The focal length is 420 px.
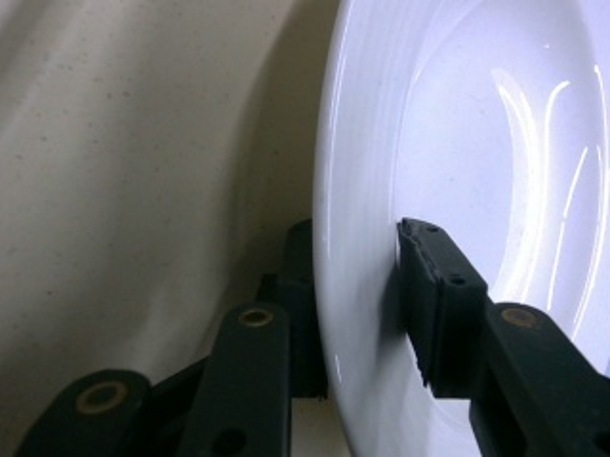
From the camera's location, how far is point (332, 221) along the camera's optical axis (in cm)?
7.3

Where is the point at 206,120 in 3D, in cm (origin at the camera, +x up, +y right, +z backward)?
(2.6, -2.4, -10.3)

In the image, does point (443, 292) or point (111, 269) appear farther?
point (111, 269)

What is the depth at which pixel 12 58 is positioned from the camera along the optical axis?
78 mm

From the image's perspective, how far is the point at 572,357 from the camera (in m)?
0.058

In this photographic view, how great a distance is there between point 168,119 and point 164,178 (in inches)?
0.54

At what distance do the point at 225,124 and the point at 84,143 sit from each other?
0.108ft

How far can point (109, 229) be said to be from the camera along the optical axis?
0.092m

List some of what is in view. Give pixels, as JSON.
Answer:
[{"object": "plate", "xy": [496, 143]}]

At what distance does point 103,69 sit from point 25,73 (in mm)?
14

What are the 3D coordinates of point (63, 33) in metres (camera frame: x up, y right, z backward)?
(0.038, -0.047, -0.082)

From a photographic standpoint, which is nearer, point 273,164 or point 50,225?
point 50,225

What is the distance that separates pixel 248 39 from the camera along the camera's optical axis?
108mm

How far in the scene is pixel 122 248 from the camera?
9.4 centimetres

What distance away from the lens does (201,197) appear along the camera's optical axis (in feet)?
0.343

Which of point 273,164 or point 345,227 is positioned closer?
point 345,227

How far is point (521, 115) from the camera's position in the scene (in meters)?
0.184

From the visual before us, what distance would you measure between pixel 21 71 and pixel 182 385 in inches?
2.55
